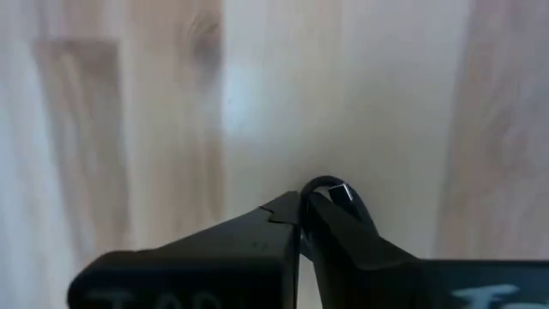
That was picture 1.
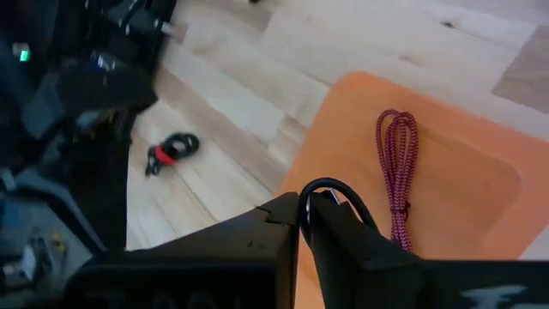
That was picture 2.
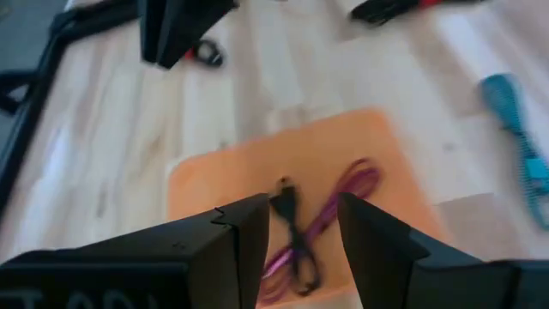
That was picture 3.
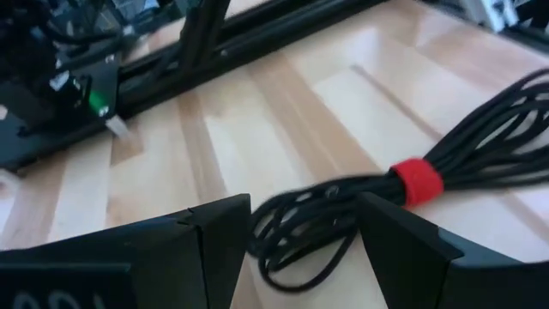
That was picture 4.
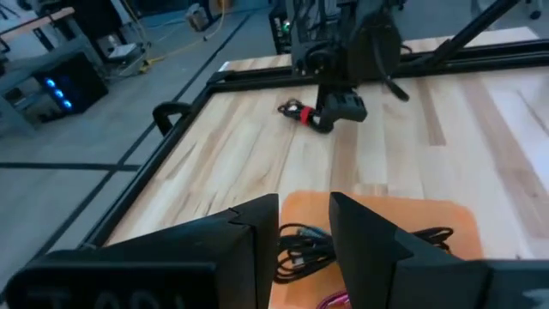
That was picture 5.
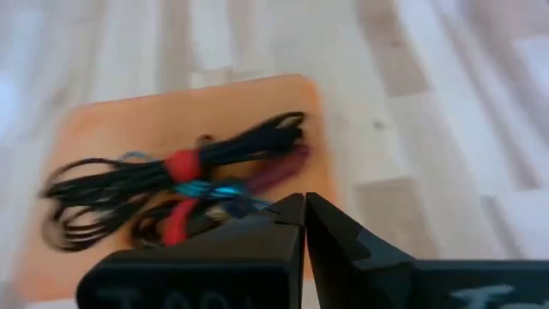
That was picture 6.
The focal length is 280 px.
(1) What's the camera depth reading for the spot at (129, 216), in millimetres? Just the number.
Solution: 190
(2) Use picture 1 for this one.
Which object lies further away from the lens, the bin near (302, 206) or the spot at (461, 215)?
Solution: spot at (461, 215)
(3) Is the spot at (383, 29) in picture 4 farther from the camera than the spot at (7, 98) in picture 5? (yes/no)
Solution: no
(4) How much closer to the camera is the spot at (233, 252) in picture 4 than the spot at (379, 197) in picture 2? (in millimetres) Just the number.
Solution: 146
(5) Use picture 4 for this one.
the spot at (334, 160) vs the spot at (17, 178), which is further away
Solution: spot at (17, 178)
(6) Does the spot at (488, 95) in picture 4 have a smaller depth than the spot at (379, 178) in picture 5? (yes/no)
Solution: yes
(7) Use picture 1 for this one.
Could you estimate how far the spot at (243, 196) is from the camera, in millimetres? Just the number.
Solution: 122
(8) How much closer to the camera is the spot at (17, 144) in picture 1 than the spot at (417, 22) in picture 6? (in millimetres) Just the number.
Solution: 151
